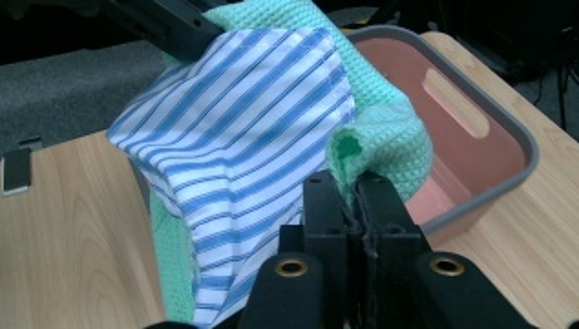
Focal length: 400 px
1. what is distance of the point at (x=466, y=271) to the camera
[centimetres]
6.5
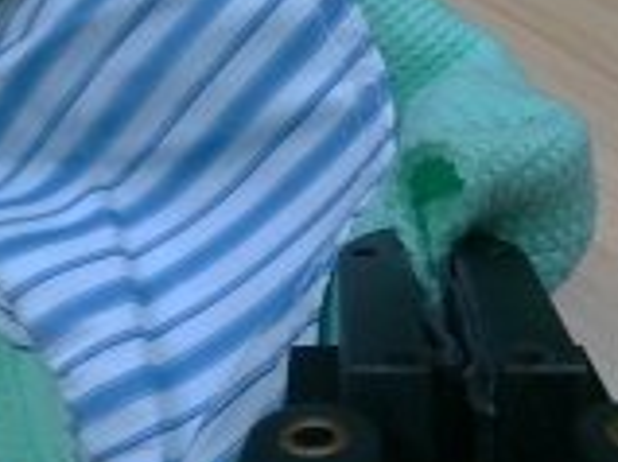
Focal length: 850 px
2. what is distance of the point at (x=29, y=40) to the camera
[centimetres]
13.4
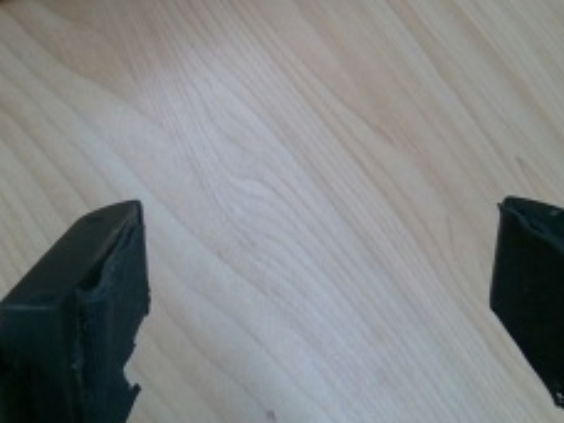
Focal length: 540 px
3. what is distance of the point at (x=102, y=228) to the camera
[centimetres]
8.6
